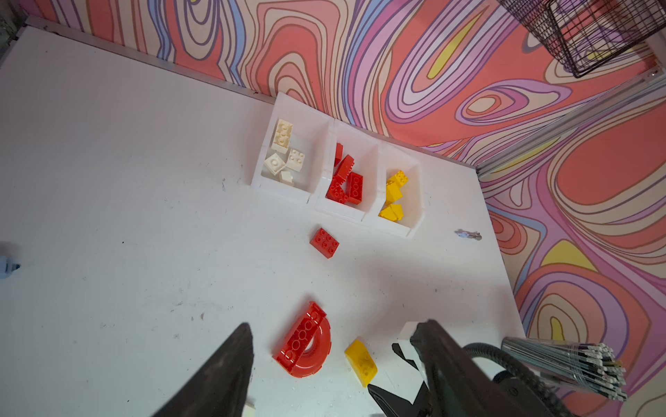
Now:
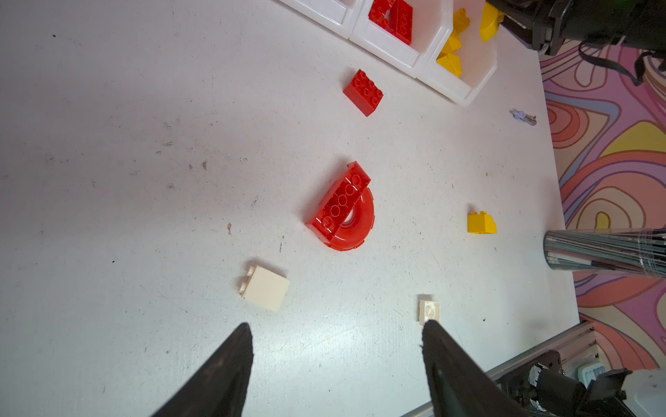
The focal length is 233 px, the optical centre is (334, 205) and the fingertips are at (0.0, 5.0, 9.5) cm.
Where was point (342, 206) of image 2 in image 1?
[302, 340]
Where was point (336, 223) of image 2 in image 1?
[297, 354]
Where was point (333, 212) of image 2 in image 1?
[294, 346]
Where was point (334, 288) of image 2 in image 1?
[294, 413]
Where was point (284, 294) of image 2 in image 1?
out of view
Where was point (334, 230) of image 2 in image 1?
[295, 360]
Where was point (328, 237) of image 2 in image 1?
[289, 367]
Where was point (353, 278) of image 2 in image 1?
[311, 401]
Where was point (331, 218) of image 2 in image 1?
[292, 351]
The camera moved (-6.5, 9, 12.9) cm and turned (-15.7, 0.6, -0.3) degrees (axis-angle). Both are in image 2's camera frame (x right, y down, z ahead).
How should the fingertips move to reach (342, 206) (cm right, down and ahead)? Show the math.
Match in image 1: (302, 340)
Lens distortion: small, but non-square pixels can throw off triangulation
Depth by eye ≈ 28.2 cm
Right of the camera = (x - centre x) * depth / focal length = (342 - 334) * 28.2 / 233 = 1.0 cm
Down from the camera = (y - centre y) * depth / focal length = (206 - 205) * 28.2 / 233 = 0.1 cm
Offset = (right, down, depth) - fingertips = (1.0, 0.1, 28.2) - (0.0, 5.0, 9.5) = (1.0, -4.9, 18.7) cm
Would closing now pinch that exact spot? no
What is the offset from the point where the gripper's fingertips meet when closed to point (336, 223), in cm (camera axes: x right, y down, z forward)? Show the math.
Match in image 1: (297, 354)
Lens distortion: small, but non-square pixels can throw off triangulation
Depth by eye ≈ 27.2 cm
Right of the camera = (x - centre x) * depth / focal length = (336 - 334) * 27.2 / 233 = 0.2 cm
Down from the camera = (y - centre y) * depth / focal length = (223 - 205) * 27.2 / 233 = 2.1 cm
Offset = (right, down, depth) - fingertips = (0.2, 2.1, 27.2) - (0.0, 5.0, 9.5) = (0.2, -2.9, 17.7) cm
Would closing now pinch that exact spot? no
